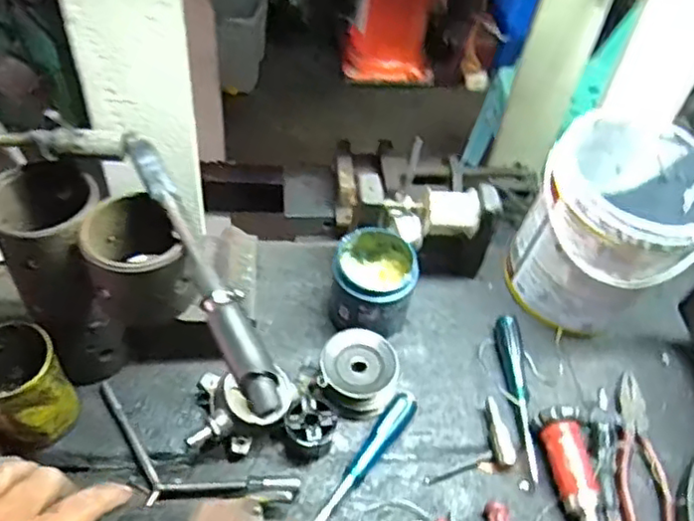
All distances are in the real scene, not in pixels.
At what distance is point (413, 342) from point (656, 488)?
0.290m

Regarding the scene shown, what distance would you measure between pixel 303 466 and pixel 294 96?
6.391 feet

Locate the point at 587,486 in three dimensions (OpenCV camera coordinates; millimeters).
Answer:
(230, 217, 611)

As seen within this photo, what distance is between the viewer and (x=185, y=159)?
0.862 m

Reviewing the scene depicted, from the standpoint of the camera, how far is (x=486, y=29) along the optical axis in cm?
249.2

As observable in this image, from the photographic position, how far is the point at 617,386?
2.373ft

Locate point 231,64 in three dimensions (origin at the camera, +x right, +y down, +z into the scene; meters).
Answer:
(-0.445, -0.754, 2.448)

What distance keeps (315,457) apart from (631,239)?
384mm

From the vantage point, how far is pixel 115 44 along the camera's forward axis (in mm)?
750

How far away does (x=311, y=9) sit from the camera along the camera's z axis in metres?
2.314

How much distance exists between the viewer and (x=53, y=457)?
0.636 meters

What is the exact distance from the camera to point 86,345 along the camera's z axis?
2.043 ft

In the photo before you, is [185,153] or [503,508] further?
[185,153]

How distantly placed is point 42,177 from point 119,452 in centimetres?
27.7

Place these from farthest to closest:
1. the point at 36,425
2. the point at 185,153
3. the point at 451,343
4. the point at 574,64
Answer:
the point at 574,64
the point at 185,153
the point at 451,343
the point at 36,425

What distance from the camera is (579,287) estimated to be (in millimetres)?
710

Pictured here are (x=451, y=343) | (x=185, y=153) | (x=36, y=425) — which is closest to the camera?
(x=36, y=425)

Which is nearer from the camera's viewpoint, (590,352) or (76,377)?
(76,377)

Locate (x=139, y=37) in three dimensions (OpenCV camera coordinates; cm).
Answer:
(-24.4, -26.2, 75.0)

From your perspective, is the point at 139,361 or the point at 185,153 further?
the point at 185,153

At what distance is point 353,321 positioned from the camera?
0.720m

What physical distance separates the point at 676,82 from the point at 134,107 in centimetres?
68.0

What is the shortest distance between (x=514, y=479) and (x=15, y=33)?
188.3 centimetres
